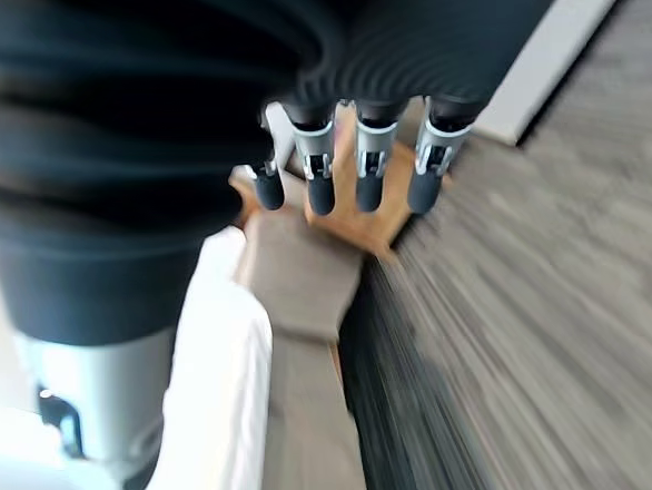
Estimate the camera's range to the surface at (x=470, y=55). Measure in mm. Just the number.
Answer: 80
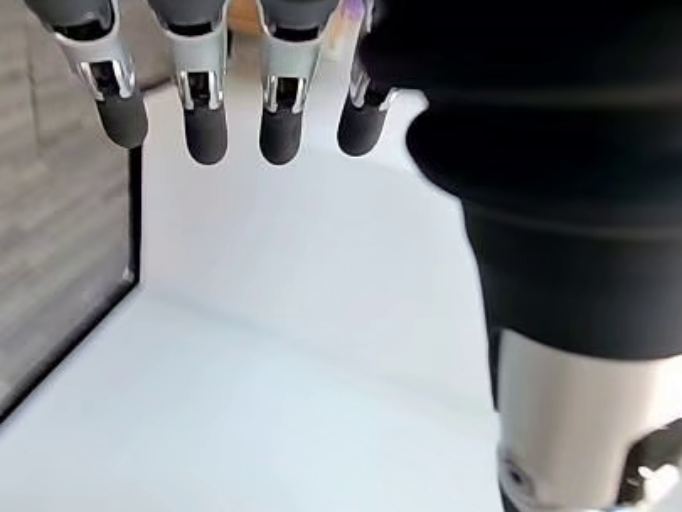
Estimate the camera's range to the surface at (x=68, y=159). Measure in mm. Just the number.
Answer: 1095
